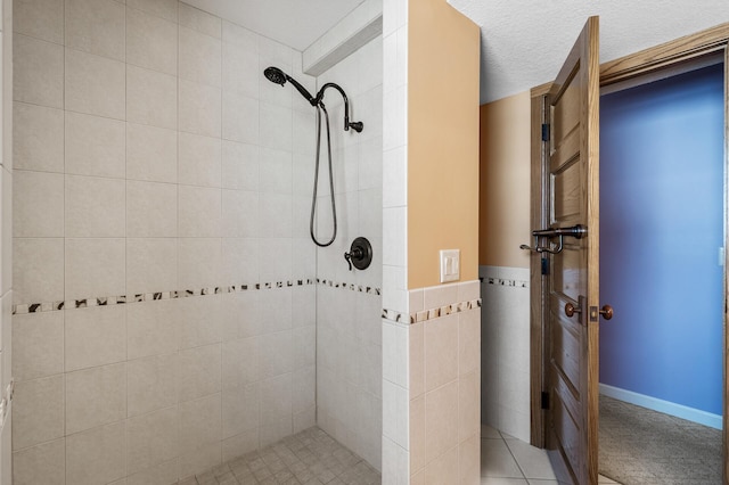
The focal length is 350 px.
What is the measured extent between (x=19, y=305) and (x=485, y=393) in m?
2.42

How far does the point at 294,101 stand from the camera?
6.96ft

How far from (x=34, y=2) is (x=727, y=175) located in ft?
9.40

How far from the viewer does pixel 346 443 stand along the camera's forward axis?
2.02m

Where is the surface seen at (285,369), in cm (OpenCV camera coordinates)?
(-48, 77, 210)

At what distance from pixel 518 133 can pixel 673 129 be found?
1.20 m

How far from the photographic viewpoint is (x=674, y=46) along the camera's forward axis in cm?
153

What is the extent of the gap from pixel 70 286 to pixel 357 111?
1594mm

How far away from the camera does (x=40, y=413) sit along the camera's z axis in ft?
4.51

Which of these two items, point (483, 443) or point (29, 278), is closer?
point (29, 278)

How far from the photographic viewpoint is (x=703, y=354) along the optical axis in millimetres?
2254

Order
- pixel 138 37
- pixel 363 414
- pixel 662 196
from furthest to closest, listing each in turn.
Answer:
1. pixel 662 196
2. pixel 363 414
3. pixel 138 37

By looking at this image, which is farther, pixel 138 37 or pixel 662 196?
pixel 662 196

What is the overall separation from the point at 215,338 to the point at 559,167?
6.39ft

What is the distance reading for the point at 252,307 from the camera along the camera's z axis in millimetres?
1968

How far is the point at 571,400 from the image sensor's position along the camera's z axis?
1.49m

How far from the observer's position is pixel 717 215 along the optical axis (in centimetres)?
220

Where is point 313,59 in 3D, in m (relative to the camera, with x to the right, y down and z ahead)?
(-0.30, -1.10, 2.07)

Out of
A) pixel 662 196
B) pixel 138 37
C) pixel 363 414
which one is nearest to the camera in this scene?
pixel 138 37

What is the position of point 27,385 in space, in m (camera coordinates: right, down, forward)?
(-1.31, 0.56, 1.34)

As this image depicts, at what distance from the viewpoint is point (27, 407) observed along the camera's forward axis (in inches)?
53.1

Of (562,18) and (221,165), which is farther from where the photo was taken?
(221,165)

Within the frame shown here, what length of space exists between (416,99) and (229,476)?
2.00m
